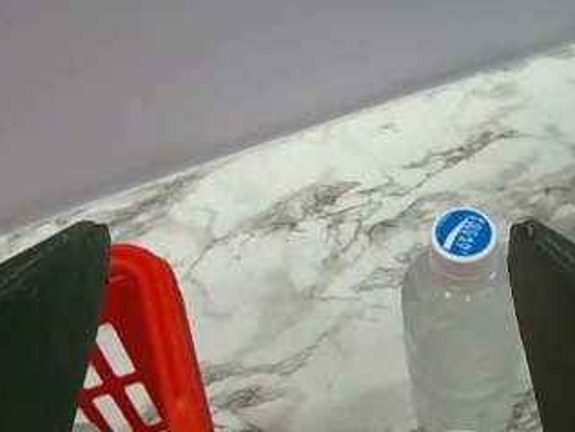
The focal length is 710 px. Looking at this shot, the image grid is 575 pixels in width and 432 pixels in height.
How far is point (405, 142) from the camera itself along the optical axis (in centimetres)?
61.8

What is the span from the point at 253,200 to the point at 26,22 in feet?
0.74

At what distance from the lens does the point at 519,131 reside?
60.1 cm

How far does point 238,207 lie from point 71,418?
47.4cm

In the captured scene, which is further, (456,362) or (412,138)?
(412,138)

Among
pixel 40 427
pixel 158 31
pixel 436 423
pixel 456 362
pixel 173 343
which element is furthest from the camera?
pixel 158 31

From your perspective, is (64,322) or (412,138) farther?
(412,138)

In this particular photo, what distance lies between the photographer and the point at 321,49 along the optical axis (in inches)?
23.05

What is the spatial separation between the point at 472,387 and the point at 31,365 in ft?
0.97

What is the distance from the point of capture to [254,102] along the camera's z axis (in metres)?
0.61

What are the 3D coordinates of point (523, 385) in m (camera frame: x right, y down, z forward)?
(0.158, 0.113, 0.477)

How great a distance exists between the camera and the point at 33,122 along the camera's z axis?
22.13 inches

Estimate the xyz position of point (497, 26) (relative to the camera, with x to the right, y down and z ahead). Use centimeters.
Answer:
(19.0, -17.1, 61.9)

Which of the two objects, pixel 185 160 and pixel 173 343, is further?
pixel 185 160

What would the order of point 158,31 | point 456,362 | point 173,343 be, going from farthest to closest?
1. point 158,31
2. point 456,362
3. point 173,343

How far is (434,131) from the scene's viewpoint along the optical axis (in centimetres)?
61.9

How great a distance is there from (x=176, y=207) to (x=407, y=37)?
0.812 feet

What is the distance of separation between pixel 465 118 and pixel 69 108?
33.4cm

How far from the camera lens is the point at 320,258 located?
0.56m

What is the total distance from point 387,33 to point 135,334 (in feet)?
1.24

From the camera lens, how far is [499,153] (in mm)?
592

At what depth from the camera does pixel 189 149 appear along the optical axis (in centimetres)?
63.2

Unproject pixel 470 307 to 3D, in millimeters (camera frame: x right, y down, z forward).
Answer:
(86, 42, 333)
